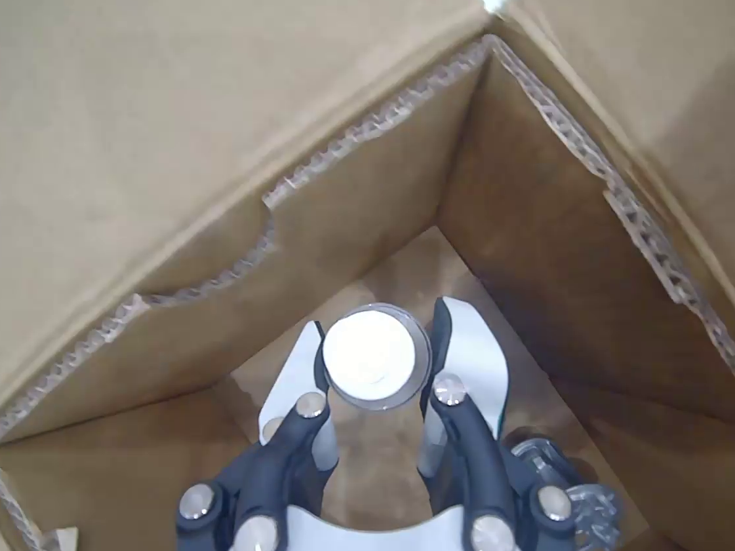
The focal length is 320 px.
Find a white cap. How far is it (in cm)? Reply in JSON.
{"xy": [369, 349], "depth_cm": 9.6}
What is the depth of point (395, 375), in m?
0.094
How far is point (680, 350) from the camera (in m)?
0.108
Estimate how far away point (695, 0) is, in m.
0.075
